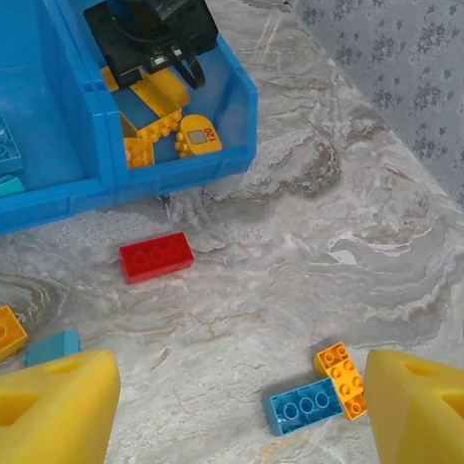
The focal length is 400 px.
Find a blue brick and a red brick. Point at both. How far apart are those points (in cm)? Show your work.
Blue brick: at (308, 406), depth ~ 34.3 cm
Red brick: at (156, 256), depth ~ 36.9 cm
Gap across the image ~ 18.9 cm
Depth gap = 36.9 - 34.3 = 2.6 cm
Total distance = sqrt(gap across the image**2 + depth gap**2) = sqrt(18.9**2 + 2.6**2) = 19.1 cm
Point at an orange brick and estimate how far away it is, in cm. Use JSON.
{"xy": [341, 374], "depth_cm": 36.2}
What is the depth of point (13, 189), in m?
0.352
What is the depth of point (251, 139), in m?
0.416
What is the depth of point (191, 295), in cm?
38.3
